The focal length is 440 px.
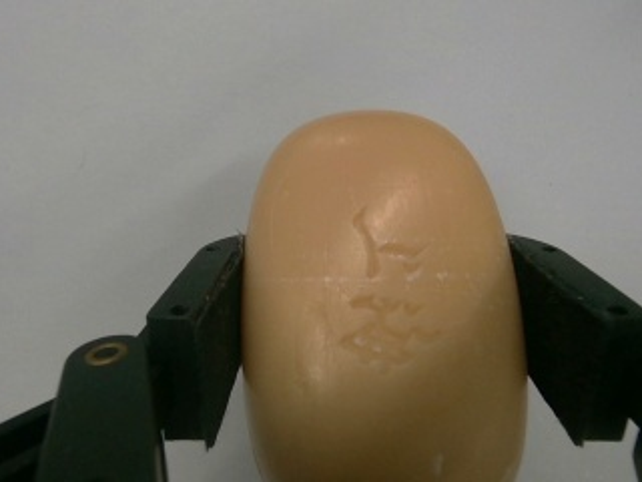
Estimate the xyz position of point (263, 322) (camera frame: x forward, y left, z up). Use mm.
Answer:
(78, 10, -15)

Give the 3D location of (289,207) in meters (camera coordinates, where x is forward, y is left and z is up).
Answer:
(0.084, 0.006, 0.006)

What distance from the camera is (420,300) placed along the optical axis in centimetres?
7.5

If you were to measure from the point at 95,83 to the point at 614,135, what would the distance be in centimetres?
20.4

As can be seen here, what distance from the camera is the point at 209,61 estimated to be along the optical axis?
179 mm

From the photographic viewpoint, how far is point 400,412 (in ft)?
0.229

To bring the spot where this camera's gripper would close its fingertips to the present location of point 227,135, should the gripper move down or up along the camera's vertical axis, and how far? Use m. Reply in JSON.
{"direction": "up", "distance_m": 0.047}

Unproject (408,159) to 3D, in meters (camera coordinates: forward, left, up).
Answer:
(0.087, -0.018, 0.016)

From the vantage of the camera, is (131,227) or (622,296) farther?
(131,227)

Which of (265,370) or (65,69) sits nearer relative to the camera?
(265,370)

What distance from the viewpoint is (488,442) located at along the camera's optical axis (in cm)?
7.3

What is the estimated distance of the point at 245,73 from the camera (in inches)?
6.93

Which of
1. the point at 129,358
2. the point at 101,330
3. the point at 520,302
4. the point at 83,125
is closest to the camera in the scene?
the point at 129,358

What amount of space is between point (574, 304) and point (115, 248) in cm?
13.7

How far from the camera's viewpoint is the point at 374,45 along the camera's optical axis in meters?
0.180

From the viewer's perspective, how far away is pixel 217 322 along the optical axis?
7.5 centimetres

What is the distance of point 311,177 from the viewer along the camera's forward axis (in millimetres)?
86

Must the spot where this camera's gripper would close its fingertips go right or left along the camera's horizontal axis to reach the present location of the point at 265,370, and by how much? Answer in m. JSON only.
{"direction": "left", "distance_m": 0.021}

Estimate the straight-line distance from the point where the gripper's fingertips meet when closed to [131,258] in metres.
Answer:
0.084

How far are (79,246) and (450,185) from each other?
0.127 metres

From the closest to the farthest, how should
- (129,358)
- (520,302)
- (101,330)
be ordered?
(129,358)
(520,302)
(101,330)

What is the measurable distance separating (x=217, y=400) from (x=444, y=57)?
160mm

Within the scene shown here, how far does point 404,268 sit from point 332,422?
0.029 m

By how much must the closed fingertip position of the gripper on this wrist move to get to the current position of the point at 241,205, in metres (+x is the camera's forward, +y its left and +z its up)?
(0.041, 0.040, 0.020)

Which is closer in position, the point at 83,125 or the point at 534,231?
the point at 534,231

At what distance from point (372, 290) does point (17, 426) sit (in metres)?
0.056

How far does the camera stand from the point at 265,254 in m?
0.082
